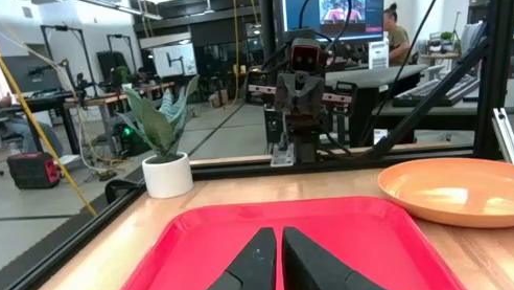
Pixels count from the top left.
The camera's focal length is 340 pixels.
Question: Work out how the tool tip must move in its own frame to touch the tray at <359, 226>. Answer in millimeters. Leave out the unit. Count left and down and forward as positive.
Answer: [-152, 163, 348]

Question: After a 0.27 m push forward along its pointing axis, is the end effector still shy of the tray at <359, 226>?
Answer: yes

